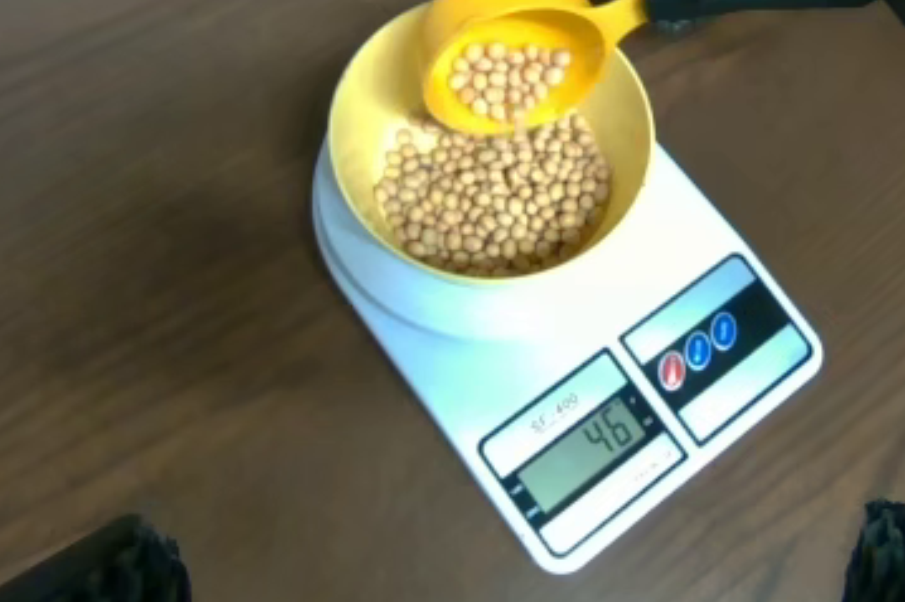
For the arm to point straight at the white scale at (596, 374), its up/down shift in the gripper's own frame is 11.2 centimeters down.
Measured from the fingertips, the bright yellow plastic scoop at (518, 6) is 21.5 centimeters away.
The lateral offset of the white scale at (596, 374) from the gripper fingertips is 3.0 centimeters to the right.
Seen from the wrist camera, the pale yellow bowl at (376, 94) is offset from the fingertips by 5.7 centimeters to the left.
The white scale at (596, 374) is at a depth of 33.6 centimeters.
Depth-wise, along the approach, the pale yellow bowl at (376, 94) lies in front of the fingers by 24.7 centimeters.
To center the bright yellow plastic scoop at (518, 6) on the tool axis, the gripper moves 0.2 centimeters to the left and 3.3 centimeters up.
